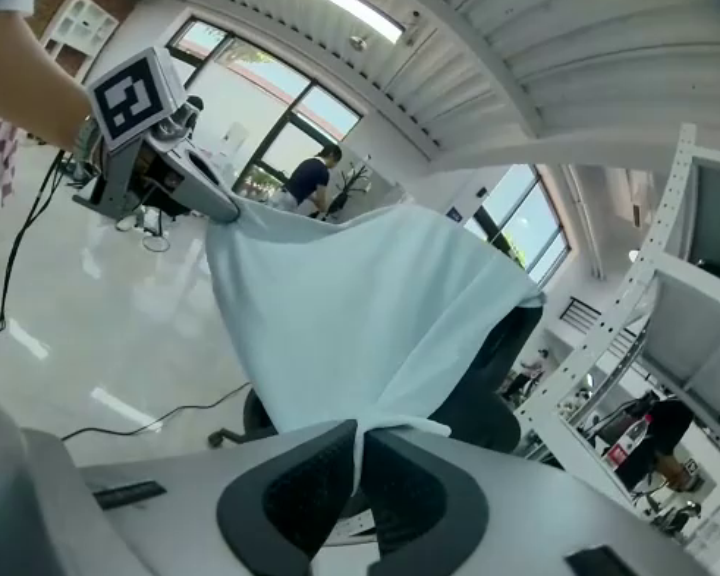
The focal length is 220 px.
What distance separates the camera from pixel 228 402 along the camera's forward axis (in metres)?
0.97

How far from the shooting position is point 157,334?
39.96 inches

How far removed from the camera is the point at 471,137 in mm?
2328

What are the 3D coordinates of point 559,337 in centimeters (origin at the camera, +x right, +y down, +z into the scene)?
(566.3, 129.3, 495.5)

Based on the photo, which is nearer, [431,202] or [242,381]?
[242,381]

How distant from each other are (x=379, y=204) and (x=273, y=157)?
178.9cm

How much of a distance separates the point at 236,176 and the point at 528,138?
3.69 metres

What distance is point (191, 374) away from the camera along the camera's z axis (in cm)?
96.8

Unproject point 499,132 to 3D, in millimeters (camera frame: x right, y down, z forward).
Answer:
(1441, -1659, 1884)

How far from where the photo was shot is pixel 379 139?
3004mm

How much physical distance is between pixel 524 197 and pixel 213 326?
5738 mm

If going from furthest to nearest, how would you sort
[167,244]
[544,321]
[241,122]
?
[544,321], [241,122], [167,244]

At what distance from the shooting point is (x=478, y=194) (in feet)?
11.68

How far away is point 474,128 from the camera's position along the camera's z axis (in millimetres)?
2157

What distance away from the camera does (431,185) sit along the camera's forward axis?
11.066 ft

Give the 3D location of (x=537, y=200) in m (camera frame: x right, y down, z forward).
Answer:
(4.047, -2.104, 4.204)

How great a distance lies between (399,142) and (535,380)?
21.940ft

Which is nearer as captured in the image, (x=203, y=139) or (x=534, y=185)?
(x=203, y=139)

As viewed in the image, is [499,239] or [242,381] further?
[499,239]

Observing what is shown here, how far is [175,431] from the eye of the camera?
0.68 metres

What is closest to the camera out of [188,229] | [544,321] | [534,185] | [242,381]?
[242,381]

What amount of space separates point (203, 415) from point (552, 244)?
7.20 m

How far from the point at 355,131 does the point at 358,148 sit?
267 millimetres
